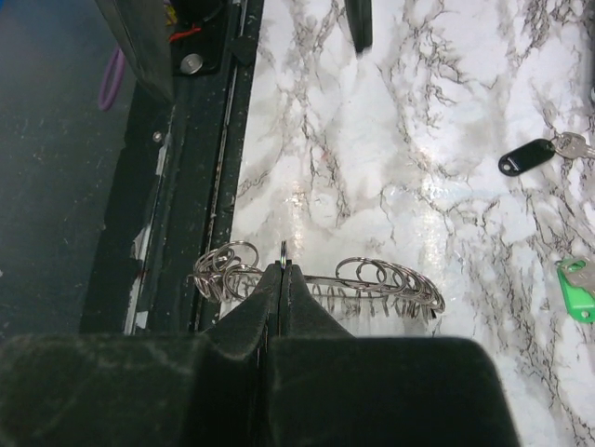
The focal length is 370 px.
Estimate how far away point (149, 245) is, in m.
0.381
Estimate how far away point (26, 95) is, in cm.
50.0
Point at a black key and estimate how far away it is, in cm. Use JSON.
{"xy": [535, 153], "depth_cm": 31.8}
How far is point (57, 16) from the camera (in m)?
0.537
